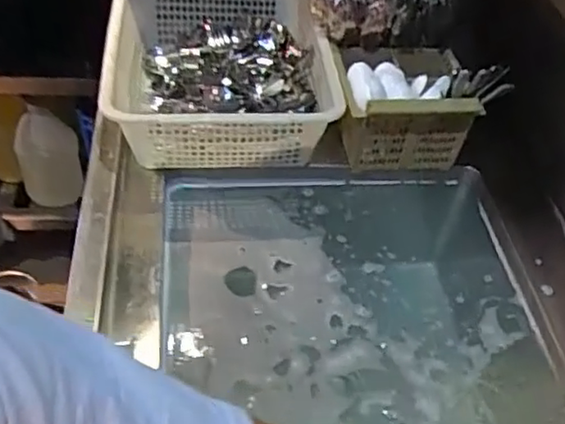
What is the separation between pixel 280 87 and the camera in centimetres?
109.5

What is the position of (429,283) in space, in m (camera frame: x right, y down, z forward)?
(0.216, 0.105, 0.925)

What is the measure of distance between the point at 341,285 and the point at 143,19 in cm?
66.3

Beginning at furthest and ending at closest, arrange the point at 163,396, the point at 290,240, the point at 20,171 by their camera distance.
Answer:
1. the point at 20,171
2. the point at 290,240
3. the point at 163,396

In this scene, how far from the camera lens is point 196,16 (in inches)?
49.31

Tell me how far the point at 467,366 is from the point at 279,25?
0.717 m

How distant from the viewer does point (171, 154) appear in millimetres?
983

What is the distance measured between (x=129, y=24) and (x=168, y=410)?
2.962ft

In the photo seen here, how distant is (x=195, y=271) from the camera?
91.8 cm

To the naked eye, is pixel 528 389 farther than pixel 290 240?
No

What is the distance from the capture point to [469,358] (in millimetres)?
834

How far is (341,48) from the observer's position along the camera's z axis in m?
1.086

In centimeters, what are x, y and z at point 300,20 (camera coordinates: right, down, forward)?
(3.4, -35.4, 120.7)

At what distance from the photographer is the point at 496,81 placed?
3.029 feet

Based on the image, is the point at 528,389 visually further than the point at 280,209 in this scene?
No

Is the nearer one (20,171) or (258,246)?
(258,246)

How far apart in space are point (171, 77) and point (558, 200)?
2.319 ft

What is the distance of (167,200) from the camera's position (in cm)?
100.1

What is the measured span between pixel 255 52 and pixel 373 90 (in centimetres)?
27.6

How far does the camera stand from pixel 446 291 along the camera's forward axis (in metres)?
0.912

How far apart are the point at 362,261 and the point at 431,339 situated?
16.1cm

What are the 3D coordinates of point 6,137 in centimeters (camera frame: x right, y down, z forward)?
(-71.6, -19.3, 171.3)

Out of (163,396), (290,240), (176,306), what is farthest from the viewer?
(290,240)
